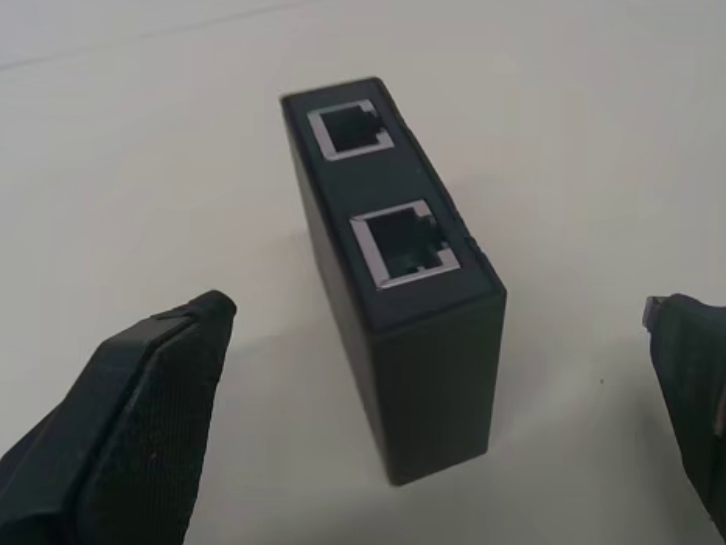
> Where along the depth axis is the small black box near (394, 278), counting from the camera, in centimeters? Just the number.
8.2
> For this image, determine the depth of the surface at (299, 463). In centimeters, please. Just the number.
10.6
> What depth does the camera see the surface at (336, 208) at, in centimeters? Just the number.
9.3
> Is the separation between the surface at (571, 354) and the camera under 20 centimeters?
Yep
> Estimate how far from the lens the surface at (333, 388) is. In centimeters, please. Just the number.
11.3
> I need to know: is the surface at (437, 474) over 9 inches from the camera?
Nope
